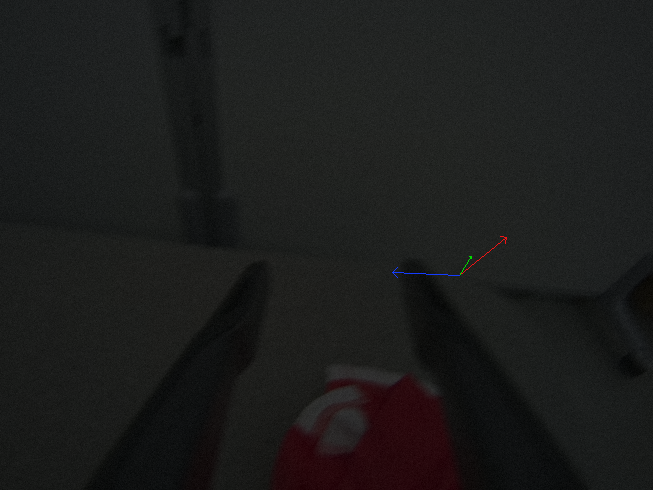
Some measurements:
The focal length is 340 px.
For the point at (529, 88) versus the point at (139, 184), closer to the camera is the point at (529, 88).
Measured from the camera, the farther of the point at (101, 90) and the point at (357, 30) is the point at (101, 90).
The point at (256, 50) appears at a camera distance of 391 millimetres.
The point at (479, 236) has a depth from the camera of 569 millimetres.
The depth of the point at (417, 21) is 357 millimetres.
